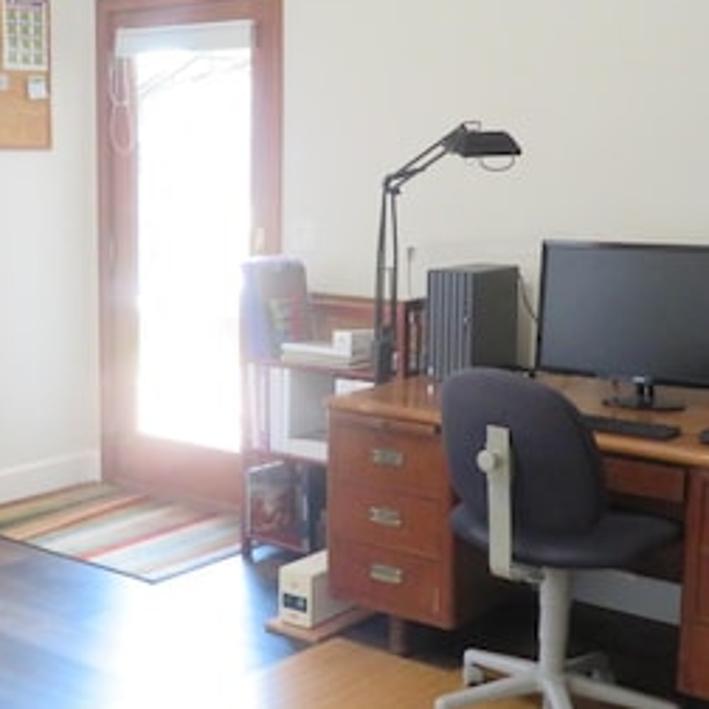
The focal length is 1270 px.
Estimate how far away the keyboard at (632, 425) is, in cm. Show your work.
Edge pixels: (586, 422), (680, 434)
Physical span: about 23.5 cm
Apparent span = sqrt((680 - 586)^2 + (434 - 422)^2) = 95 px
Distance from the camera = focal length * physical span / apparent span = 1270 * 23.5 / 95 = 314.2 cm
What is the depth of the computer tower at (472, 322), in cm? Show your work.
Edge pixels: (441, 267), (441, 381)
Physical span: about 33.7 cm
Apparent span = 381 - 267 = 114 px
Distance from the camera = focal length * physical span / apparent span = 1270 * 33.7 / 114 = 375.4 cm
